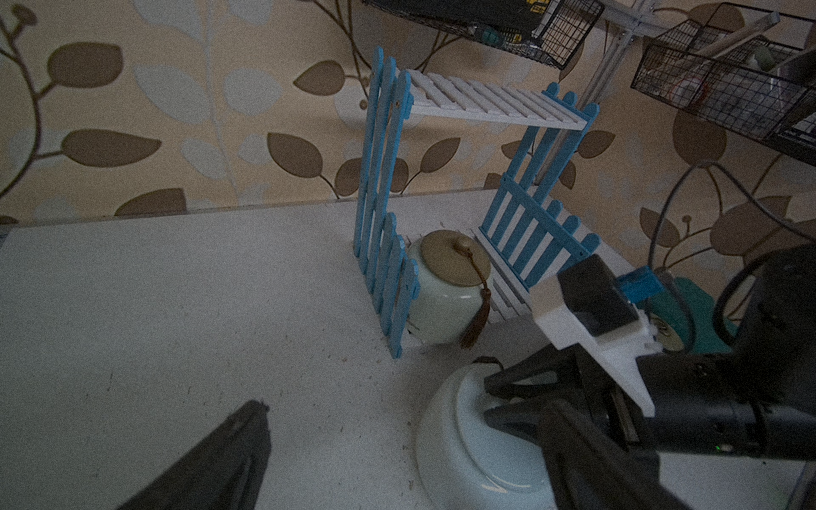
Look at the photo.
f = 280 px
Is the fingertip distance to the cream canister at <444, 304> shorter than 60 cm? Yes
